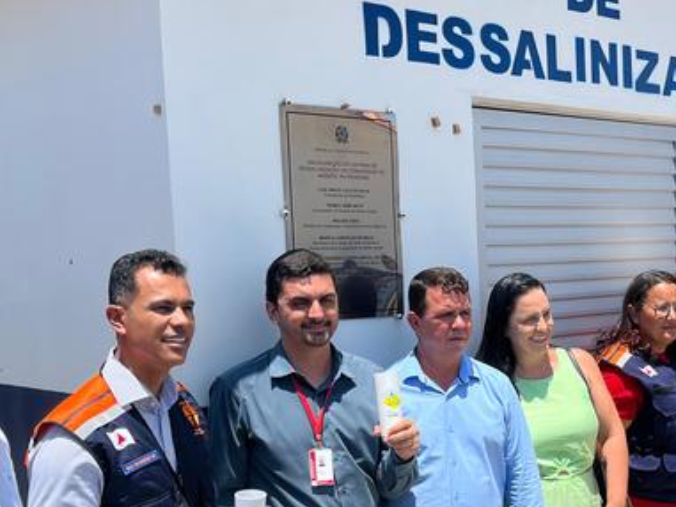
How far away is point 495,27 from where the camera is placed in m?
4.24

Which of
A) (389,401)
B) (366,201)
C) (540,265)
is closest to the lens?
(389,401)

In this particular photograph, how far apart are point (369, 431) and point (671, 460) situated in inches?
57.4

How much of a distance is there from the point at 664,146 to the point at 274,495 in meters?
2.99

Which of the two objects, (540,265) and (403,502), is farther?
(540,265)

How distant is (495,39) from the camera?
4.23 meters

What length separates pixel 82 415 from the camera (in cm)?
260

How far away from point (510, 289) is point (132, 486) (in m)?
1.62

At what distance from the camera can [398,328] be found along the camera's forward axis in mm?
3797

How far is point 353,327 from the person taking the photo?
368cm

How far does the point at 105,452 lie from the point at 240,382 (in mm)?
574

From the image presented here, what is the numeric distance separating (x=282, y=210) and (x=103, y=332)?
766mm

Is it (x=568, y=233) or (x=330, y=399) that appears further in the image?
(x=568, y=233)

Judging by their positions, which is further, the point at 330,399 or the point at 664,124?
the point at 664,124

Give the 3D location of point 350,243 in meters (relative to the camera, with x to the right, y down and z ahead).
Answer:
(0.05, -0.03, 3.67)

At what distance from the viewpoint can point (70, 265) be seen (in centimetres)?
387

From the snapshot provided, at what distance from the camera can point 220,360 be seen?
3.38 metres

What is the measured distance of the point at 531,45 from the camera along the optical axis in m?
4.35

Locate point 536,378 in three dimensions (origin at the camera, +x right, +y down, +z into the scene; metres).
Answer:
(0.73, 0.46, 3.64)

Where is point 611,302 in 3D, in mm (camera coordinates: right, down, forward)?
(1301, 229, 4674)

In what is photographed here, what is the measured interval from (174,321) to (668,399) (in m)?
2.12

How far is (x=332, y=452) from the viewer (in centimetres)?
300

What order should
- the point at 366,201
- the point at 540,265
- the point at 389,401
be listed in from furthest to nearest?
the point at 540,265 → the point at 366,201 → the point at 389,401
